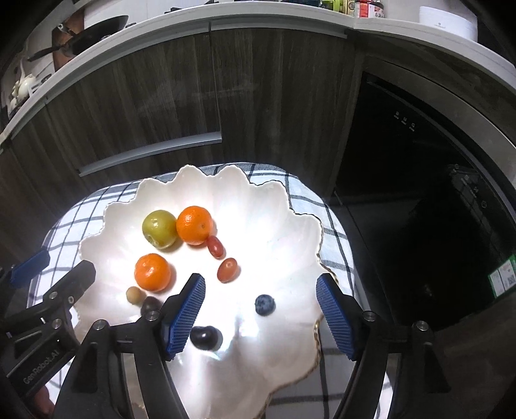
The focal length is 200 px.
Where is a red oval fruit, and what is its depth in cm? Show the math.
Position in the image: (228, 269)
Edge pixels: (221, 282), (233, 258)
Span in the image = √((233 - 221)² + (282 - 258)²) = 27 px
Physical span ≈ 2.9 cm
Distance = focal length · physical span / span in the image = 200 · 2.9 / 27 = 21.5 cm
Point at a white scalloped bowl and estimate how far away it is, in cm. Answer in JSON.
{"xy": [262, 355], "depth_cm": 15.1}
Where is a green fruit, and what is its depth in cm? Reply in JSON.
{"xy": [158, 227], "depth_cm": 20.8}
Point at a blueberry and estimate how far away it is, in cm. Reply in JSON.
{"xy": [264, 303], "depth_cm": 18.0}
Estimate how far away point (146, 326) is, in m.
0.07
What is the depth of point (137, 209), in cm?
22.9
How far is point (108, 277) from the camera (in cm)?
18.9
